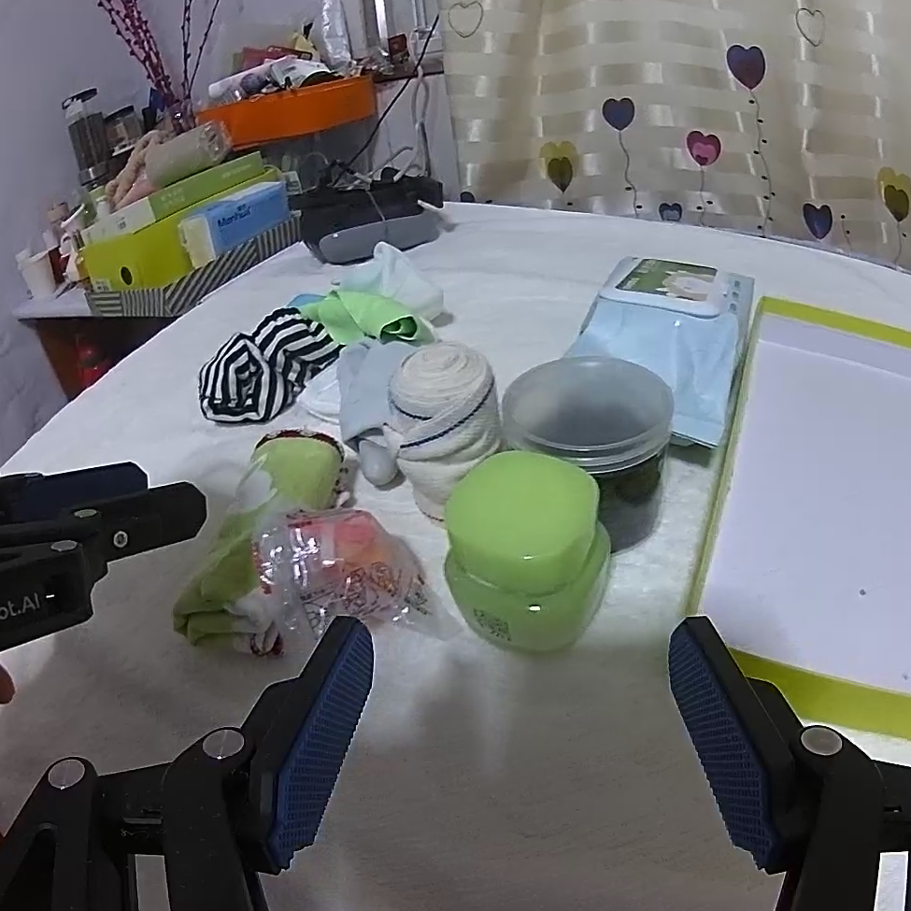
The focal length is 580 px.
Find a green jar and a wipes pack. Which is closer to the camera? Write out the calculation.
Green jar: at (527, 562), depth: about 17.2 cm
Wipes pack: at (672, 317), depth: about 26.4 cm
Comparison: 17.2 < 26.4
Answer: green jar
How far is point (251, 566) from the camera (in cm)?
20.4
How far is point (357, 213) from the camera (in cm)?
52.8
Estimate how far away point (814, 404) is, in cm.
30.9
